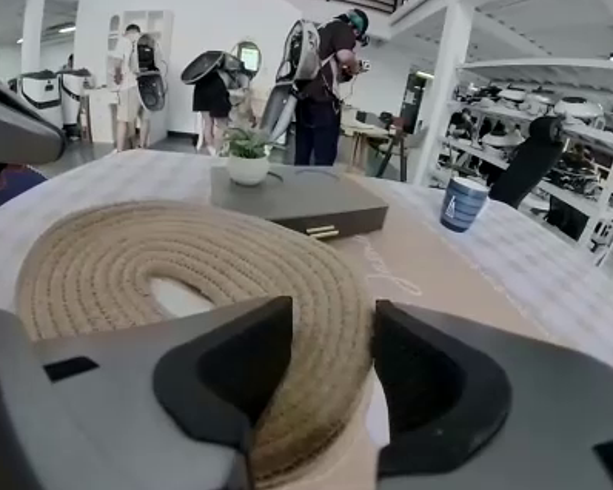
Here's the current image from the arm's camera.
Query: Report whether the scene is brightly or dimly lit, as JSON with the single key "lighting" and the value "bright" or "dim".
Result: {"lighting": "bright"}
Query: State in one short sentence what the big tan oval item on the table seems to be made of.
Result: It seems to be made of woven or braided natural fiber.
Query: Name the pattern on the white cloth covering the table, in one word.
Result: Checkered
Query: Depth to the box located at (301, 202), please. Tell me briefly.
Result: Close to 30 cm.
